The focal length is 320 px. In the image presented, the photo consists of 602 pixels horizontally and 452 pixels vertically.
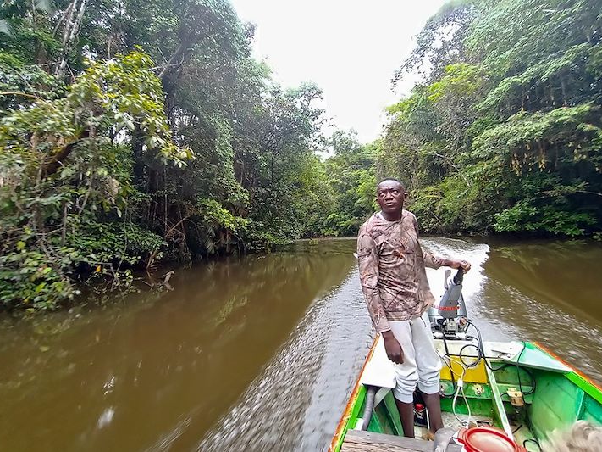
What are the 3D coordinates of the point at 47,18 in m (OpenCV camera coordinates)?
(-5.47, -4.47, 6.64)

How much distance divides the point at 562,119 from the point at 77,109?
10.6 meters

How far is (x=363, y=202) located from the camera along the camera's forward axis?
2880cm

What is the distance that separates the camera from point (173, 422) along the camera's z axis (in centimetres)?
265

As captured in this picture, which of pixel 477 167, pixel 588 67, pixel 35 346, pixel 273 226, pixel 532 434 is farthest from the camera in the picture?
pixel 273 226

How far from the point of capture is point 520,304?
5.47 m

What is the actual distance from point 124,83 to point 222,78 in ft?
15.7

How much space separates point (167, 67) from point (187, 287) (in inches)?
209

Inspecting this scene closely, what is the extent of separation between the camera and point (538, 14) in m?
8.98

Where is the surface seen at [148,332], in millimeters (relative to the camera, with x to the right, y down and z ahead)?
(-2286, 1586, 4652)

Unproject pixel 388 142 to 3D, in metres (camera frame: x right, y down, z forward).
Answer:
(5.82, -5.61, 21.32)

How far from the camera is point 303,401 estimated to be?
3.02 m

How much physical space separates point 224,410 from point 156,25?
26.0 feet

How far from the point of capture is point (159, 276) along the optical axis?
8405mm

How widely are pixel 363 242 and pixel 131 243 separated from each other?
7179mm

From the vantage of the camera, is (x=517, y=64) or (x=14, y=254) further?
(x=517, y=64)

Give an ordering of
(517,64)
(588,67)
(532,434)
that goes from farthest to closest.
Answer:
(517,64), (588,67), (532,434)

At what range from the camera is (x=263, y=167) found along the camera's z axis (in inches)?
562

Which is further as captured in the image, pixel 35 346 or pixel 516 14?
pixel 516 14

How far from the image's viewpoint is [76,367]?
3.59m

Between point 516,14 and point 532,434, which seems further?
point 516,14

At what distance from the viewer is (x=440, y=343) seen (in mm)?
2794

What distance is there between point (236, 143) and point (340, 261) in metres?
6.26
